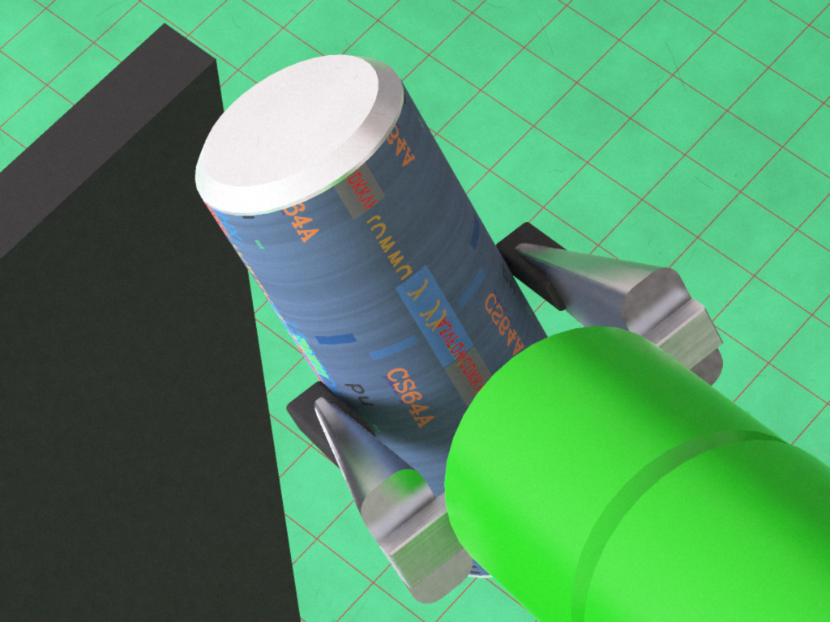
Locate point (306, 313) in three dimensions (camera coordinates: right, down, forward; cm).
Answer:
(-2.5, 0.0, 63.6)

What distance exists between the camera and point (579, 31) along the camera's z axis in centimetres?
186.6

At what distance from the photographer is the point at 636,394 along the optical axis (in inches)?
22.34

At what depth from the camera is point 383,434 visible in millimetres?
660

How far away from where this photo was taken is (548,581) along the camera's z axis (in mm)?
559

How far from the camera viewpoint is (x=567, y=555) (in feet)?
1.809

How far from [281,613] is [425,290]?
0.471 metres

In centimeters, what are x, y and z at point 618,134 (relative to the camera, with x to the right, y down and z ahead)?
(13.4, -11.7, 182.3)

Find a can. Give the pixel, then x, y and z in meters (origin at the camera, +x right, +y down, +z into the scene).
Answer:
(367, 249), at (-0.011, -0.014, 0.622)

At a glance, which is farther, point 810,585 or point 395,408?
point 395,408

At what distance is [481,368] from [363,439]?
40 millimetres

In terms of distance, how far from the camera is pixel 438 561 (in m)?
0.608

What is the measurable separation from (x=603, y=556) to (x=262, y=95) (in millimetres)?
160

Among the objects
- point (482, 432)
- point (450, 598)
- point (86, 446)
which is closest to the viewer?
point (482, 432)

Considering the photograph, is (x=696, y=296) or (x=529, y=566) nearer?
(x=529, y=566)

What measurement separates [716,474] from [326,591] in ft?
3.732

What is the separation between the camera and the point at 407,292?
631 mm

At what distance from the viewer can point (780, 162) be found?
5.932 feet
